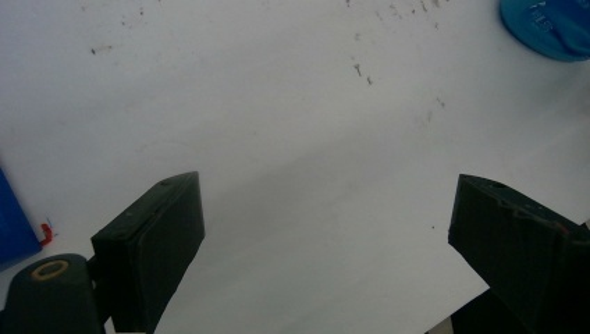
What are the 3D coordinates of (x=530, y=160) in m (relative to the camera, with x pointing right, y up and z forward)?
(0.164, 0.004, 0.207)

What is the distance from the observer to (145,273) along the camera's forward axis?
65 millimetres

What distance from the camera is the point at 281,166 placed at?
0.168 meters

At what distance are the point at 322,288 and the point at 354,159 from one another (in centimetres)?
7.6

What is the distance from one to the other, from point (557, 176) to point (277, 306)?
213 millimetres

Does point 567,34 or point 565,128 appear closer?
point 567,34

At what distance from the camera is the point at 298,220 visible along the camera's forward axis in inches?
6.60

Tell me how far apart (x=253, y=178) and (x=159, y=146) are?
0.051 metres

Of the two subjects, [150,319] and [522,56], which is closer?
[150,319]

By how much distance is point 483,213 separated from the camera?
0.079m

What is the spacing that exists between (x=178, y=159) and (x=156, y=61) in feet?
0.172

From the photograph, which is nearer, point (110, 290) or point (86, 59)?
point (110, 290)

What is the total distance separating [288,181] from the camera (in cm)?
16.8

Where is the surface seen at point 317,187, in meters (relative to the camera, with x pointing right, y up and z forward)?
(0.014, -0.012, 0.172)

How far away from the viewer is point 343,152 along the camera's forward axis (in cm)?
17.7

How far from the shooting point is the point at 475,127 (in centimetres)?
19.9

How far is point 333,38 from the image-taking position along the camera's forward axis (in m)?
0.180
